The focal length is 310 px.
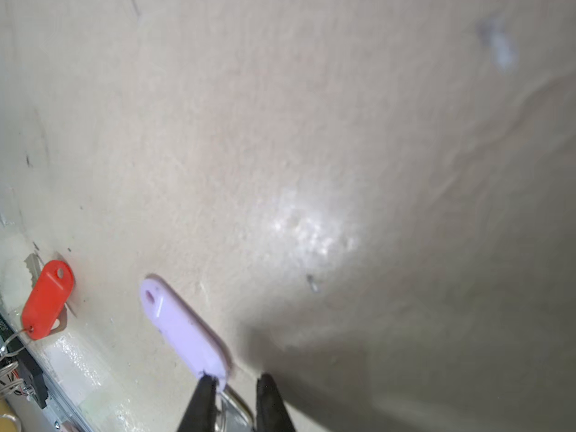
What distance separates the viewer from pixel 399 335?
0.239 ft

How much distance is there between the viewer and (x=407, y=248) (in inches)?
2.57

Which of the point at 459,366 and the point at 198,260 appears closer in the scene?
the point at 459,366

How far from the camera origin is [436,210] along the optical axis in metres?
0.061

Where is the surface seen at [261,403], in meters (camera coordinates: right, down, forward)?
(-0.007, 0.046, 0.081)

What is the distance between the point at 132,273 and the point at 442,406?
4.39 inches

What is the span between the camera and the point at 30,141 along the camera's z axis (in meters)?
0.133

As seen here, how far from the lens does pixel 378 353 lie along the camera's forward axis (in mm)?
77

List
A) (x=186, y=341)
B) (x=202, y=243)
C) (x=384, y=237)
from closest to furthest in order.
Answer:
(x=384, y=237) → (x=202, y=243) → (x=186, y=341)

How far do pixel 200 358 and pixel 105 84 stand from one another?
96 millimetres

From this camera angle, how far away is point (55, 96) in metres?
0.108

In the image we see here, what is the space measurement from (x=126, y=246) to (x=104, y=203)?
1.9cm

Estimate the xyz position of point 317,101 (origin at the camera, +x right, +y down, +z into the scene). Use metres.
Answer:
(0.005, -0.021, 0.063)

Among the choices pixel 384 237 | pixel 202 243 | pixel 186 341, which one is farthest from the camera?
pixel 186 341

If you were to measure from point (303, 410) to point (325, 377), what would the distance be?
1.8 centimetres

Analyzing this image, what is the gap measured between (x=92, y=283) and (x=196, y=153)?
11.4 cm

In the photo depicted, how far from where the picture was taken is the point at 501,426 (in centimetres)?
6.9

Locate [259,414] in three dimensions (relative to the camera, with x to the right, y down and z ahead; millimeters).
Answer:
(-8, 50, 83)

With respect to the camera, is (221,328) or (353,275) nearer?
(353,275)

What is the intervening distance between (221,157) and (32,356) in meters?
0.397

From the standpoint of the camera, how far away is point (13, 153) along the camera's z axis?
0.489ft

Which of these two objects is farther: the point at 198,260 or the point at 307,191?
the point at 198,260

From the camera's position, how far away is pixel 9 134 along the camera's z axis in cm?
14.3
